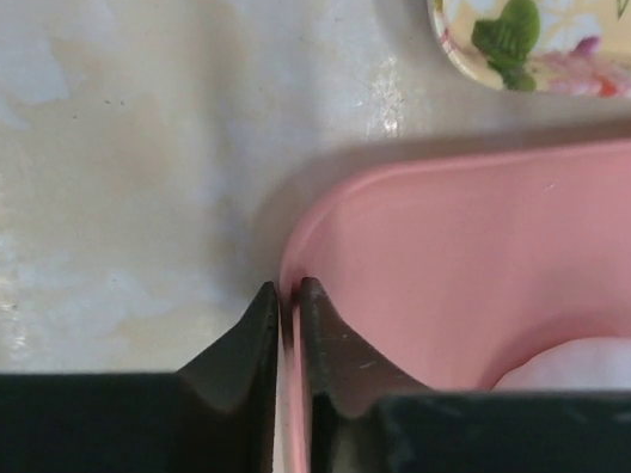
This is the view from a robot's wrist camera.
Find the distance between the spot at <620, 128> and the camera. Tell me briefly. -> Maybe 6.3 inches.
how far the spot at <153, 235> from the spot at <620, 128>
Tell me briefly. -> My estimate is 5.6 inches.
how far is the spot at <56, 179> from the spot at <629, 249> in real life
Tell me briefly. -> Just about 7.1 inches.
